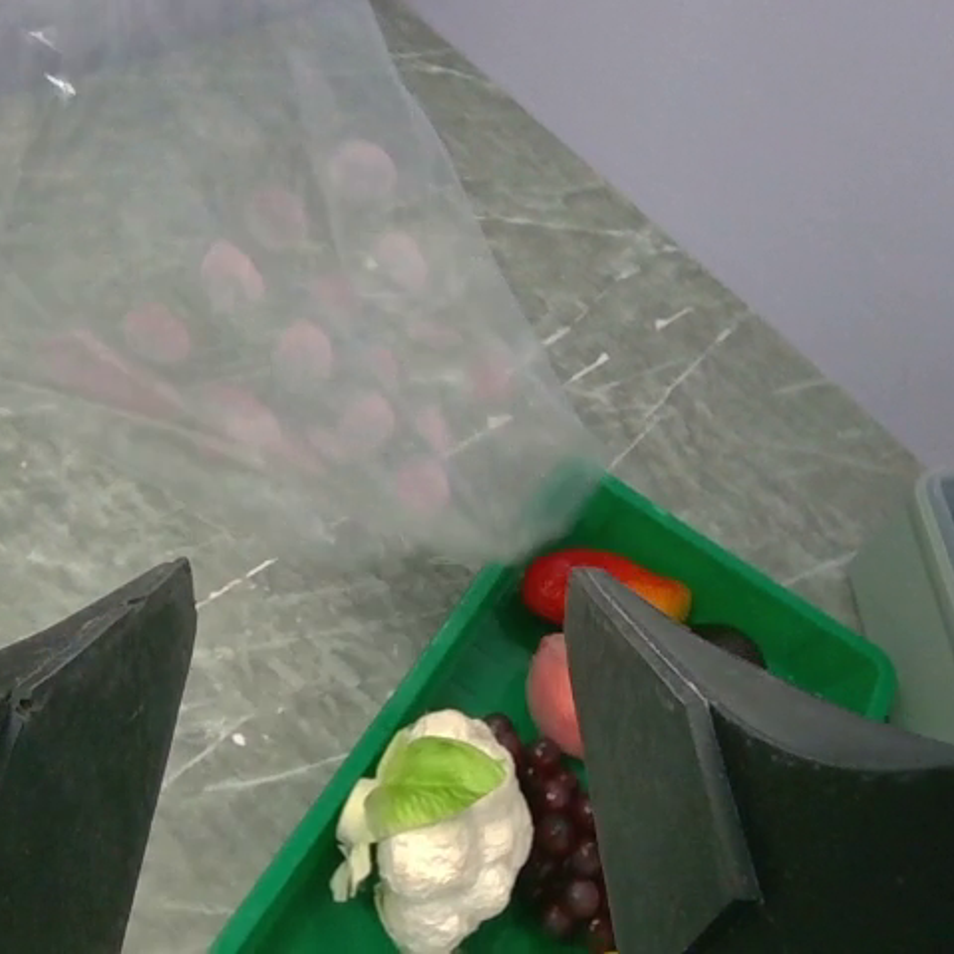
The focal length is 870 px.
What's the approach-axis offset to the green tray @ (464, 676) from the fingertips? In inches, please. Close to 6.7 in.
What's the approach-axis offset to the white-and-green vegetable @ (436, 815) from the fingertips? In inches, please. Close to 1.8 in.
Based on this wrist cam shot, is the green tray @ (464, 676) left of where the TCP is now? No
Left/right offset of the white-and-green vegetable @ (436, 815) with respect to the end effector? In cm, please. Estimate: 1.6 cm to the right.
